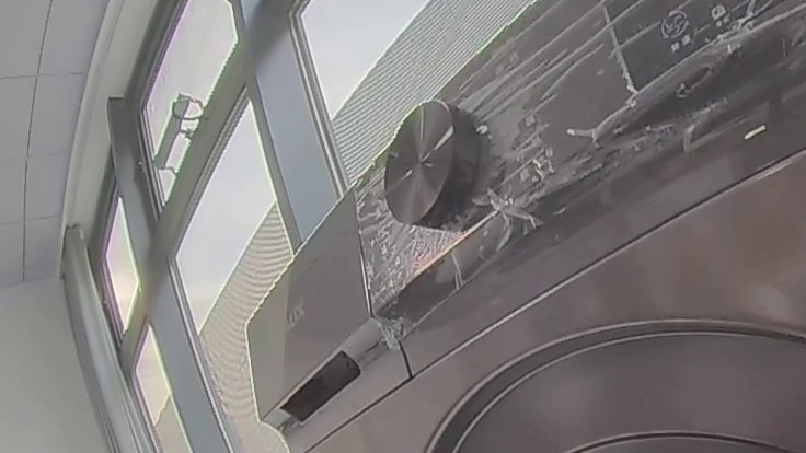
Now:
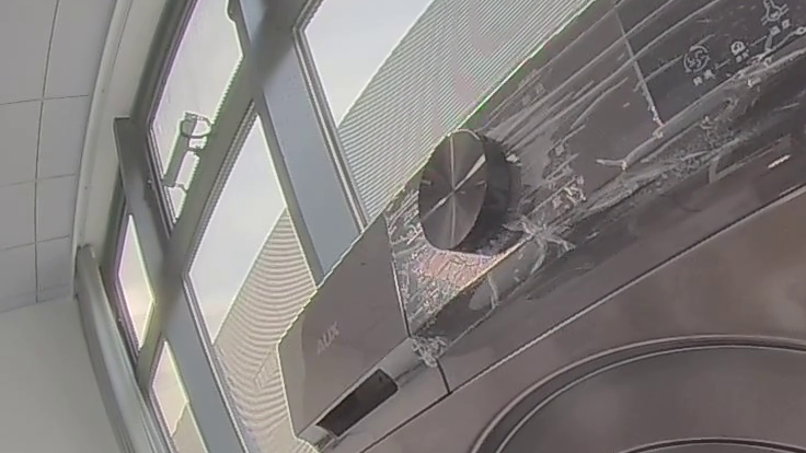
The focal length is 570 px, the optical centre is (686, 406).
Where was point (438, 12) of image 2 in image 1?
[435, 1]
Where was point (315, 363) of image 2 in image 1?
[281, 345]
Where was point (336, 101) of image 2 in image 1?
[331, 92]
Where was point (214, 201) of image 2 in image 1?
[203, 185]
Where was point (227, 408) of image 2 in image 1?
[208, 395]
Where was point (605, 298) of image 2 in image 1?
[571, 278]
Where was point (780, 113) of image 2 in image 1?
[760, 82]
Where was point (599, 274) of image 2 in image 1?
[566, 252]
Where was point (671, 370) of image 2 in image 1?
[639, 357]
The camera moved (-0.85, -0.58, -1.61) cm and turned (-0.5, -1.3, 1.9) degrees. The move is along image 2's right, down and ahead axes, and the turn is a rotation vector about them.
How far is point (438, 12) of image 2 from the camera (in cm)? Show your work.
In image 1: (435, 1)
Lens distortion: too large to triangulate
Depth ≈ 108.3 cm
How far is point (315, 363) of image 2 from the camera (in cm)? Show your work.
In image 1: (281, 345)
Lens distortion: too large to triangulate
Depth ≈ 38.1 cm
